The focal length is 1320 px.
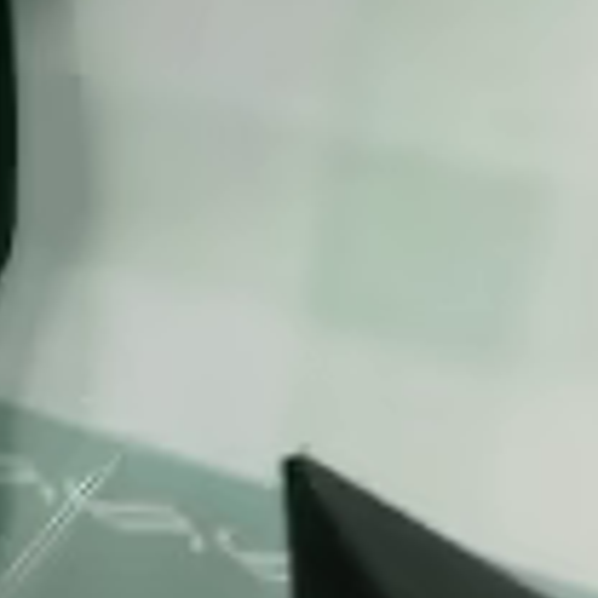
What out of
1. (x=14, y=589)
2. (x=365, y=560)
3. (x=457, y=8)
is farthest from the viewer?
(x=14, y=589)

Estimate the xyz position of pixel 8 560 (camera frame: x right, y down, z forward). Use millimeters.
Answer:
(-67, 61, 301)

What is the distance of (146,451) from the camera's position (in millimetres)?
276

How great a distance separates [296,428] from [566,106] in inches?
3.22

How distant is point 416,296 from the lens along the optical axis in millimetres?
243

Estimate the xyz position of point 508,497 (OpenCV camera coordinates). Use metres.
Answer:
(0.038, 0.036, 0.254)

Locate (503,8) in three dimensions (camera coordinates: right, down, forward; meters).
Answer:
(0.033, -0.047, 0.220)

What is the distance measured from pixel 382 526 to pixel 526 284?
3.06 inches

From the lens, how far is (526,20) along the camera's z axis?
220mm

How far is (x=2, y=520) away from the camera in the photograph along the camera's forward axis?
29.7cm

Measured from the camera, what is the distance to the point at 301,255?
24.7 cm

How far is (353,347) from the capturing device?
9.89 inches

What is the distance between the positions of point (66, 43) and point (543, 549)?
5.09 inches

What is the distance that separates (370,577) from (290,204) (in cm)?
9.7

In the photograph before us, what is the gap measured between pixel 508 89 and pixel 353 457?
0.078 m

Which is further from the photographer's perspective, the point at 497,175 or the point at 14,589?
the point at 14,589

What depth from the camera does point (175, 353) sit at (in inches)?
10.39

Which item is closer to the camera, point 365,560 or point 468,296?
point 365,560

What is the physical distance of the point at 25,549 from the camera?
0.298 meters

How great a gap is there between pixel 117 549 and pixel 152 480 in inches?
0.87

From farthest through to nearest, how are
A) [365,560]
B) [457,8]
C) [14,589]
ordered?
[14,589] → [457,8] → [365,560]

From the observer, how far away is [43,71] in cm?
24.8
